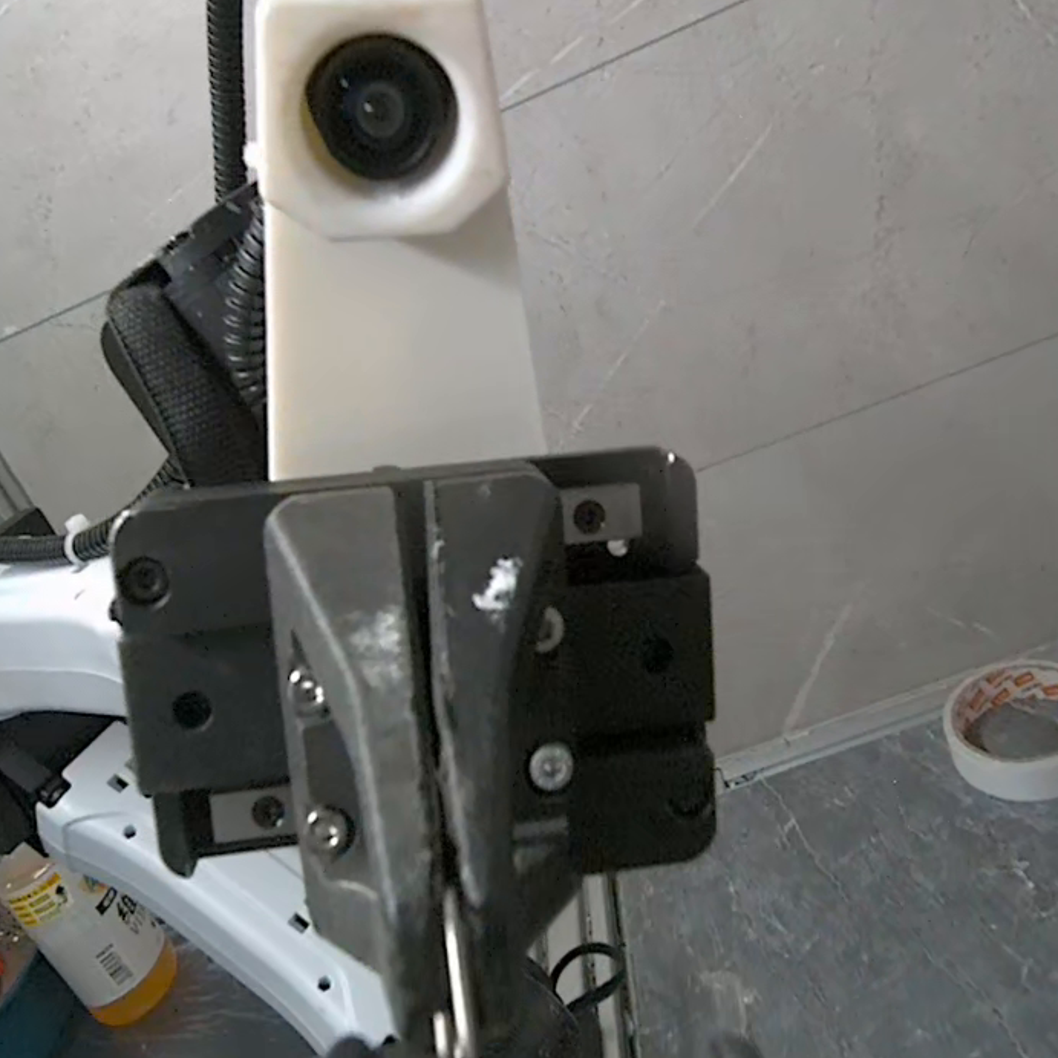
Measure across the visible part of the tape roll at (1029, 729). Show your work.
True span ≈ 9.2 cm
Opposite edges: (1028, 659), (1028, 803)
Apparent span = 803 - 659 = 144 px
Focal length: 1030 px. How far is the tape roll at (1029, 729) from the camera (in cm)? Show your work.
Depth = focal length * true span / apparent span = 1030 * 9.2 / 144 = 65.8 cm
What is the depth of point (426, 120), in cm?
14.7
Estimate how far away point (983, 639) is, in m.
0.76
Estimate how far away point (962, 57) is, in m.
0.60
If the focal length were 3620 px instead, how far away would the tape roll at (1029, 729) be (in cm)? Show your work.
Depth = focal length * true span / apparent span = 3620 * 9.2 / 144 = 231.3 cm
